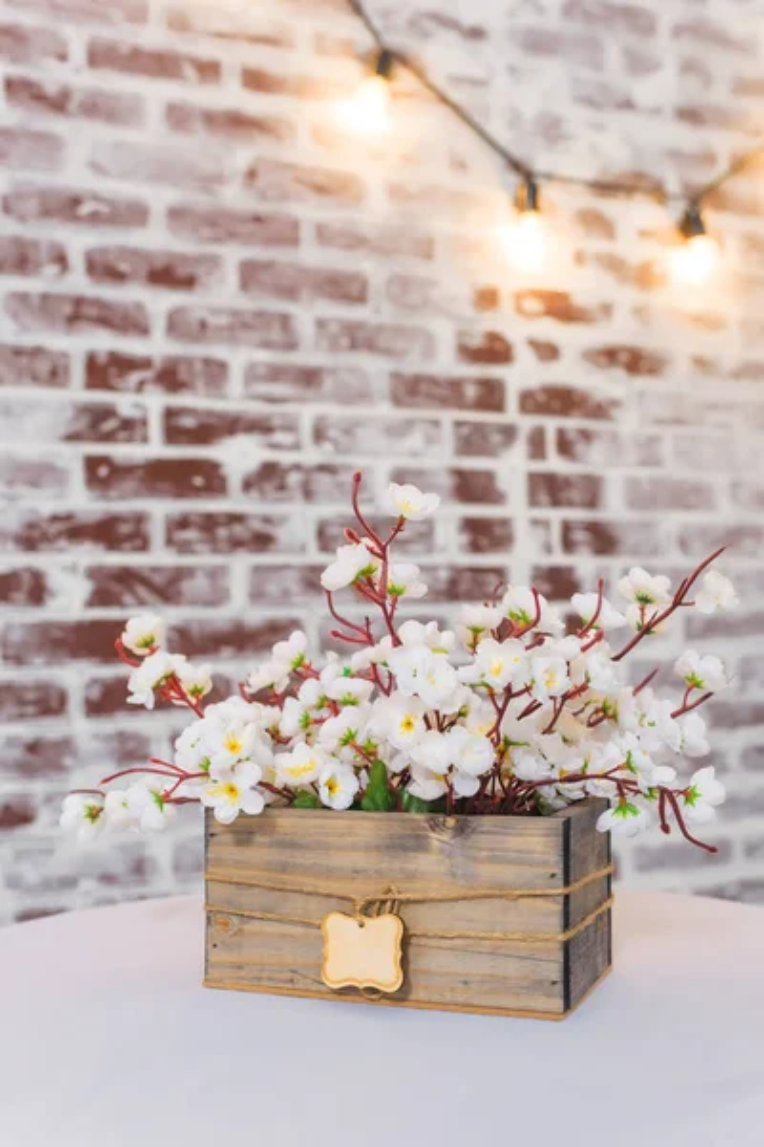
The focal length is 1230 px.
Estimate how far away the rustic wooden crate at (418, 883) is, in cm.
87.2
